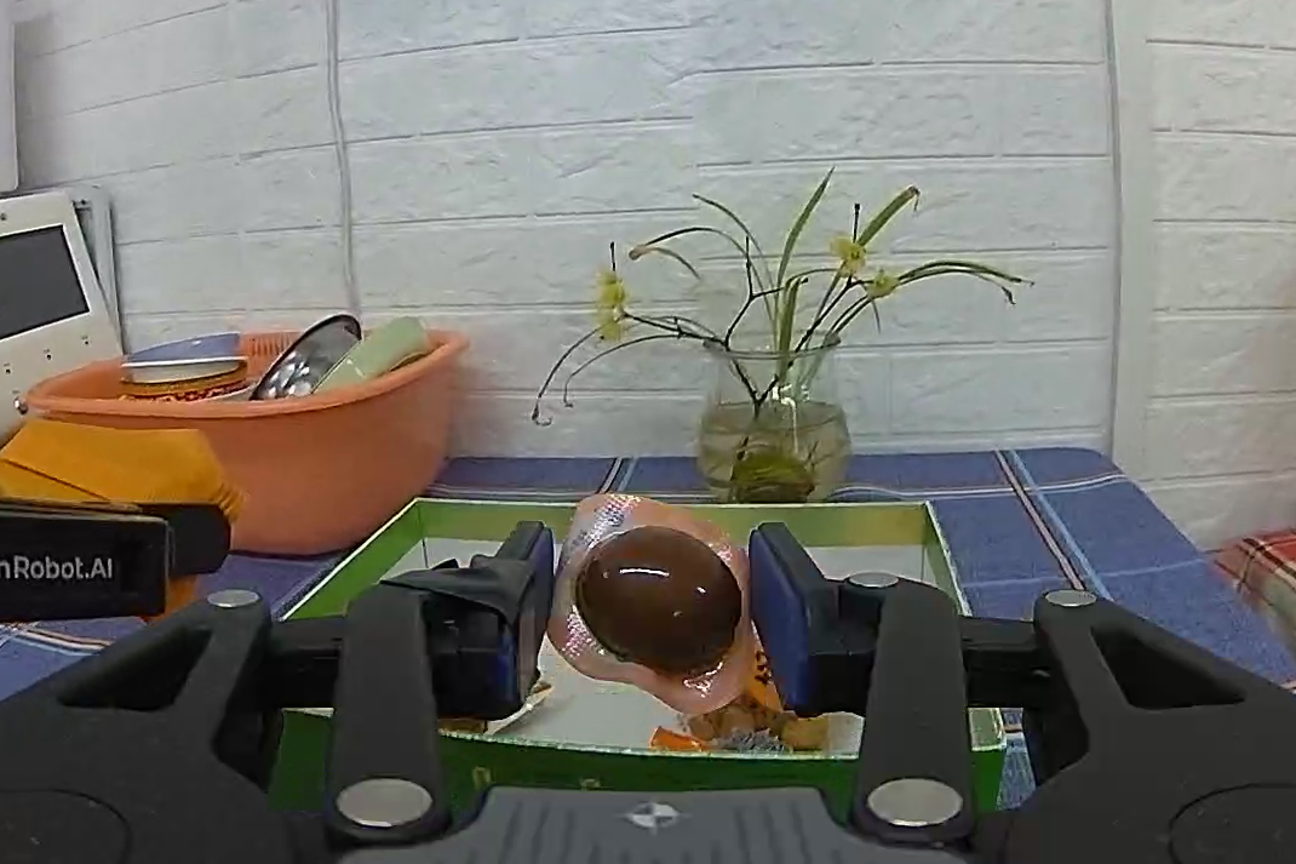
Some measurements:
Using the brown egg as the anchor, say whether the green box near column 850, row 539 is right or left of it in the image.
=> Right.
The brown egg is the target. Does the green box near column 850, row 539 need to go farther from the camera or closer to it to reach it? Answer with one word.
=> Closer.
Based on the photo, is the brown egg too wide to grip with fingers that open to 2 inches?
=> No.
